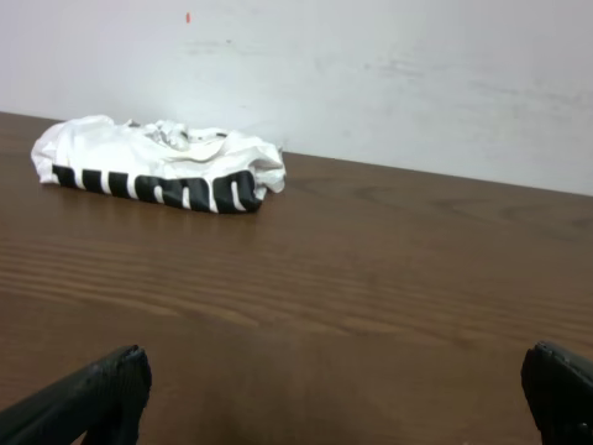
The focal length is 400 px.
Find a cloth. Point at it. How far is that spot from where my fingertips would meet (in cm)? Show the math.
Where the fingertips would meet: pixel (333, 365), depth ≈ 9.5 cm
Cloth: pixel (206, 171), depth ≈ 45.0 cm
Ahead = object depth − fingertip depth = 45.0 − 9.5 = 35.5 cm
Right of the fingertips ≈ -14.6 cm
Down from the fingertips ≈ -9.2 cm
Distance = √(ahead² + right² + down²) = √(35.5² + (-14.6)² + (-9.2)²) = 39.5 cm
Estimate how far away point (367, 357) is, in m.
0.309
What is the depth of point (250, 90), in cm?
57.2
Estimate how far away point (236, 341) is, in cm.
30.5
